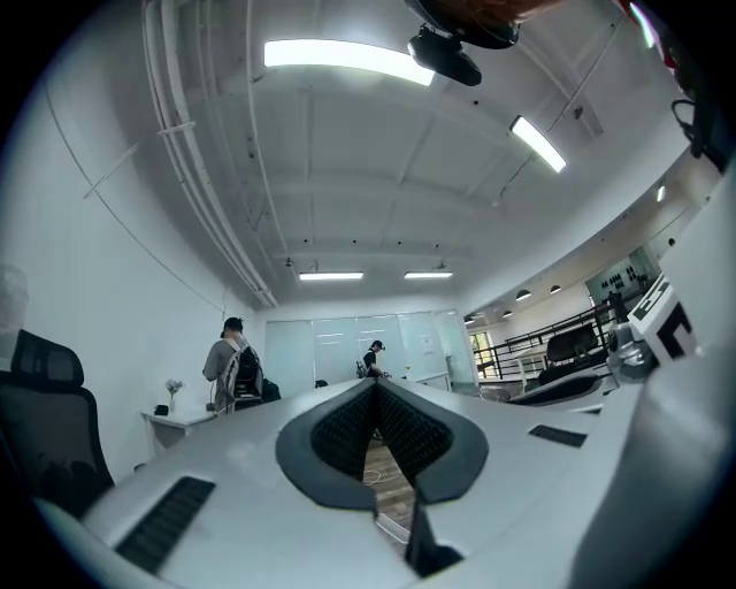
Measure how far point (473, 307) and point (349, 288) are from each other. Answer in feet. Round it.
12
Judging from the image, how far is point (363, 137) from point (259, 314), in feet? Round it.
13
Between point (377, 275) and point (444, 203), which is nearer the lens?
point (444, 203)
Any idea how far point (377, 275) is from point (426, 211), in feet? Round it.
7
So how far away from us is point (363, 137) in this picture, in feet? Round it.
6
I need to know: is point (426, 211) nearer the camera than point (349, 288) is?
yes
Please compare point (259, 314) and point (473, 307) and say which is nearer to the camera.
point (259, 314)
